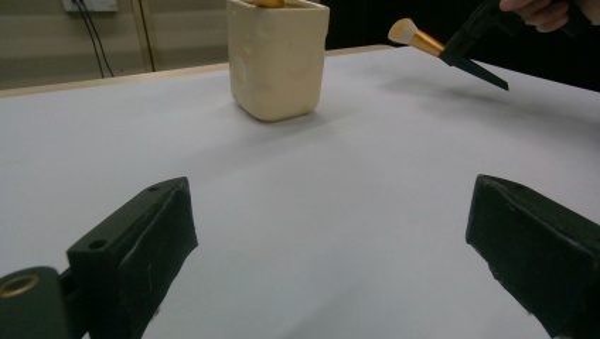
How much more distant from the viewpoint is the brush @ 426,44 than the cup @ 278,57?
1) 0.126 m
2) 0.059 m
1) 0.126 m
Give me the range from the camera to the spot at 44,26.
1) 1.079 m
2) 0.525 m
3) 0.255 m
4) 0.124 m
1) 1.079 m
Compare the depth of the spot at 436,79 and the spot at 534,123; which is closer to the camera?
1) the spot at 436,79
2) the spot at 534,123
2) the spot at 534,123
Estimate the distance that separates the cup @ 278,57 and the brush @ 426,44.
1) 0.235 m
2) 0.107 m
1) 0.235 m
